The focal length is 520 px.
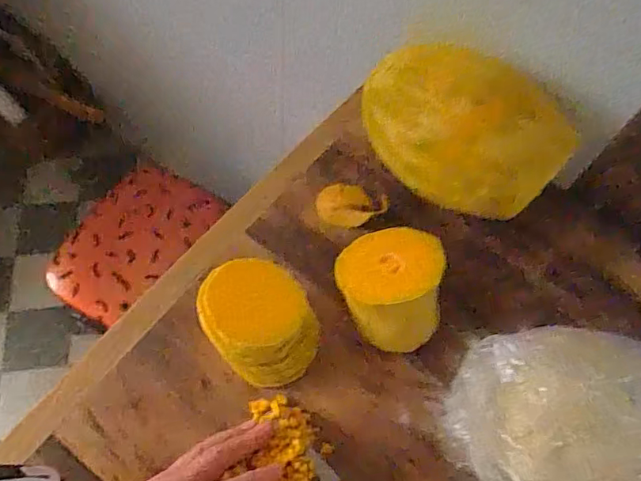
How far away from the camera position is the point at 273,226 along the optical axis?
530mm

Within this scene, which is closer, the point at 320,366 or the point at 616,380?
the point at 616,380

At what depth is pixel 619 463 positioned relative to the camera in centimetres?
37.9

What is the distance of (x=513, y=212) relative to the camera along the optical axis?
0.482m

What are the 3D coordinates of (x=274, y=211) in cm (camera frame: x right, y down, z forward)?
(-4.7, -3.0, 53.9)

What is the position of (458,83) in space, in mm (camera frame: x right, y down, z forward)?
(117, -133, 441)

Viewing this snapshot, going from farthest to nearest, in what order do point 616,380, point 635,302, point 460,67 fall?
point 635,302 → point 460,67 → point 616,380

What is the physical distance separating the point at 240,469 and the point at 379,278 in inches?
7.55

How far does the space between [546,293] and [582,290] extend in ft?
0.135

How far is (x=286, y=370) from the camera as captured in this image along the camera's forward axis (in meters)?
0.448

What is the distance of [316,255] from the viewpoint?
1.696 feet

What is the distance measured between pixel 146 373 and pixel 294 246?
181 millimetres

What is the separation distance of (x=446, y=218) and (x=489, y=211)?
0.167 ft

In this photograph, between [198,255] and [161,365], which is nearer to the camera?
[161,365]

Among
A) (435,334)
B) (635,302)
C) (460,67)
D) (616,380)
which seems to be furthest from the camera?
(635,302)

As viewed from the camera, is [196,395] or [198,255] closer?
[196,395]

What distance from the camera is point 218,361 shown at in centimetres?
47.0

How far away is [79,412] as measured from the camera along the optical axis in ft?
1.439

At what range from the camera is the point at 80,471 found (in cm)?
42.0

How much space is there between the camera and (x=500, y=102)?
1.433ft

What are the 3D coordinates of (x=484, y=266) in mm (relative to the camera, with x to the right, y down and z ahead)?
(165, 26, 523)

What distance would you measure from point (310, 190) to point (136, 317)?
21.5cm

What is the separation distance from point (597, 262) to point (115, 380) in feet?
1.612
